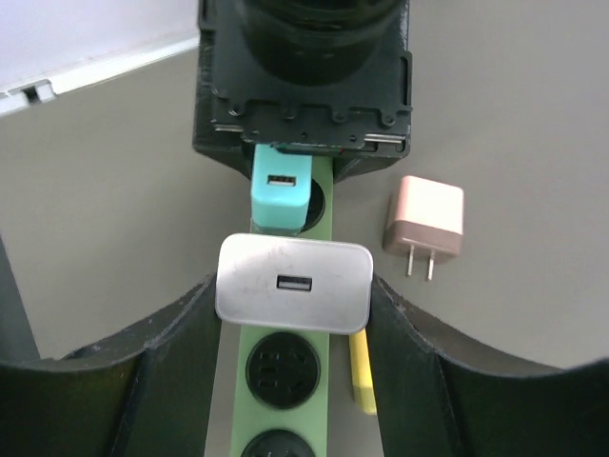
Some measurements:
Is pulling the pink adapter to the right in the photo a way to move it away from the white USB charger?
yes
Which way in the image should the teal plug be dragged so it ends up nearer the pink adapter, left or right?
right
